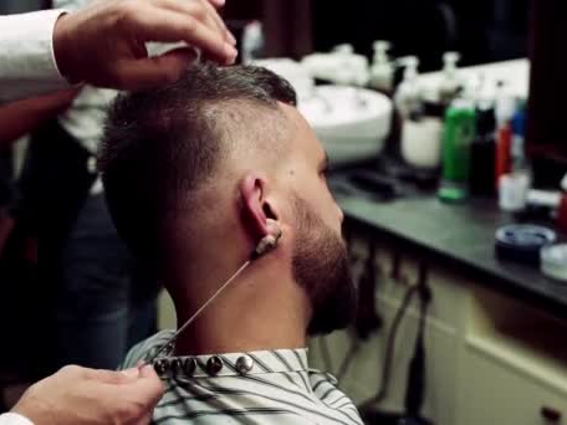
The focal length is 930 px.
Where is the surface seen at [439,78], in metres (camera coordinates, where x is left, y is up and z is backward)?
(-0.51, 0.43, -3.02)

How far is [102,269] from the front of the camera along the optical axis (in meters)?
2.15

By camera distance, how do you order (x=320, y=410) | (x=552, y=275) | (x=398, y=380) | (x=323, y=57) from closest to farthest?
(x=320, y=410) → (x=552, y=275) → (x=398, y=380) → (x=323, y=57)

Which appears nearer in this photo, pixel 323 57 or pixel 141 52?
pixel 141 52

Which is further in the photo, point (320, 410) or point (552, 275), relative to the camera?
point (552, 275)

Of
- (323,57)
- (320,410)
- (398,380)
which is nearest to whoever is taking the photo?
(320,410)

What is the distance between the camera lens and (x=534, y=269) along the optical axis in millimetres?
2190

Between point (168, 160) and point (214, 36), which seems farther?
point (168, 160)

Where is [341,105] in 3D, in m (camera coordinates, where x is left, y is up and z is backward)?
(-0.18, 0.34, -2.95)

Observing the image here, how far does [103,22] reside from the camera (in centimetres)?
105

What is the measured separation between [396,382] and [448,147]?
2.29ft

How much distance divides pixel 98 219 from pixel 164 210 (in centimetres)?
83

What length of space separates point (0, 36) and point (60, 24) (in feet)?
0.27

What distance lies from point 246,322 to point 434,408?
1.26 metres

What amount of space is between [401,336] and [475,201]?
1.49 ft

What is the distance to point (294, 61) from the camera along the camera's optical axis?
139 inches

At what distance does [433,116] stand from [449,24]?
458mm

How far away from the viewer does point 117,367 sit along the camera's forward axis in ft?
6.80

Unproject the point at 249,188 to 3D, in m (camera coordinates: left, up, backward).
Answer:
(0.05, 0.03, -1.32)

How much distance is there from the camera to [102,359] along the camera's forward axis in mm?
2172

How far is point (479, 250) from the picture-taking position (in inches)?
90.7

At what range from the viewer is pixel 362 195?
2.74 meters

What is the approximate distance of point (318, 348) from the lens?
286 cm
